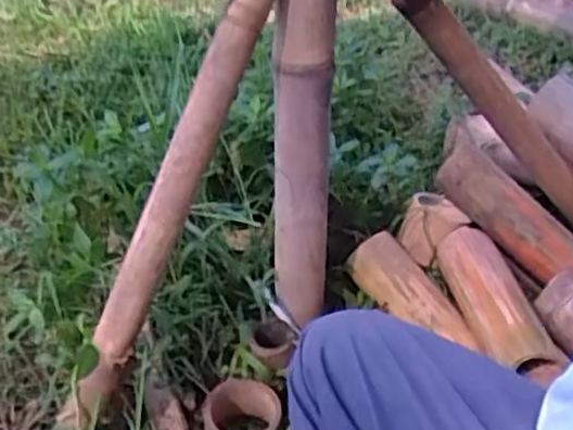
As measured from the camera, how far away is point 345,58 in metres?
1.208

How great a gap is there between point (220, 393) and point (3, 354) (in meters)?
0.232

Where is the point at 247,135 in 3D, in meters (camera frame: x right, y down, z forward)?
(-0.045, -0.095, 0.907)

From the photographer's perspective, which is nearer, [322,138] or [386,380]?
[386,380]

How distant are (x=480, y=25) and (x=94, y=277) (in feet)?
3.034

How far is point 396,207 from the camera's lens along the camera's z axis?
0.998 metres

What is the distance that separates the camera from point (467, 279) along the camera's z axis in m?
0.847

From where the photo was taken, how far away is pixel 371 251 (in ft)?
2.881

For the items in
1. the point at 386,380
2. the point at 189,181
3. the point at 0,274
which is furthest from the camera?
the point at 0,274

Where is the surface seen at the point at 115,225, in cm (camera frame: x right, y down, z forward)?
(-18.9, 1.1, 85.7)

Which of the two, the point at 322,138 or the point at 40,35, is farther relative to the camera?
the point at 40,35

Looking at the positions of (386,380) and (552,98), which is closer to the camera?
(386,380)

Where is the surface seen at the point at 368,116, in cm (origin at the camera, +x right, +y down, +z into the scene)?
(12.2, -14.6, 112.4)

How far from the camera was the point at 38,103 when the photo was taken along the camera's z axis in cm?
103.9

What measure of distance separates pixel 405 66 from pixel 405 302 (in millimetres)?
594

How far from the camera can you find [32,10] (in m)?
1.303

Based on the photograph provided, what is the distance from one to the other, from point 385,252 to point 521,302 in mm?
166

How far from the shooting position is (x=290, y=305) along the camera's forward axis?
84.3cm

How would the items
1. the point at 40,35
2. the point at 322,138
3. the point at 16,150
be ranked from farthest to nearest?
the point at 40,35
the point at 16,150
the point at 322,138

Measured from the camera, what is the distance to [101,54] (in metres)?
1.184

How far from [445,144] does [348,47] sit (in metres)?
0.306

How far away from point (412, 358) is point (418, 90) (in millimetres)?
867

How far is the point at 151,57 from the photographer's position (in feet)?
3.773
